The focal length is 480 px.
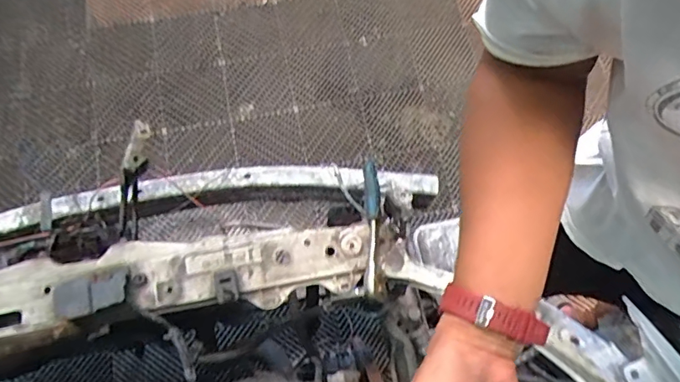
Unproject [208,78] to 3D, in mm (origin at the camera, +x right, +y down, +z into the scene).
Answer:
(-409, -351, 1495)

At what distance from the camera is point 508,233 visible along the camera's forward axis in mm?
363

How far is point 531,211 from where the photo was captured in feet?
1.21

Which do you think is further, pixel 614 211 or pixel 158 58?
pixel 158 58

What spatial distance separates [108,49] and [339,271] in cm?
109.0

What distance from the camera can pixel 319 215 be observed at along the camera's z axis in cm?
136.1

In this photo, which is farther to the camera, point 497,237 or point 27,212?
point 27,212

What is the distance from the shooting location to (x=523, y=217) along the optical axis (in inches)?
14.44

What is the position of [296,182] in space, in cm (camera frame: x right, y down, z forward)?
(-8.2, -1.7, 91.1)

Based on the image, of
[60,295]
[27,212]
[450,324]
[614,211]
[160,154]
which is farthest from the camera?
[160,154]

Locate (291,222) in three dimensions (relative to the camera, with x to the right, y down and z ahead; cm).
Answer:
(-13.7, 8.8, 134.5)

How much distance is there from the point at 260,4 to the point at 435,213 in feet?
2.93

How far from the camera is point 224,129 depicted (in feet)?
4.68

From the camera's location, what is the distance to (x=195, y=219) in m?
1.31

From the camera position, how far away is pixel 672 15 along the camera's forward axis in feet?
0.76

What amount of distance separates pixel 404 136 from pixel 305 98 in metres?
0.33

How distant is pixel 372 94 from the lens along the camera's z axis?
147.0 centimetres

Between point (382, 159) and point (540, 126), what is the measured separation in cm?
106.3

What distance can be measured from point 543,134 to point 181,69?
4.391 feet

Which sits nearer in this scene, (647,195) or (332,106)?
(647,195)

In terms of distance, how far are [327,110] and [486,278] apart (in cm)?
116.2

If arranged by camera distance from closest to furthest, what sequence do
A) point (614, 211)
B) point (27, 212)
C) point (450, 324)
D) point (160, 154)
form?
1. point (450, 324)
2. point (614, 211)
3. point (27, 212)
4. point (160, 154)

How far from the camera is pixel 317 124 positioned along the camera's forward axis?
57.10 inches
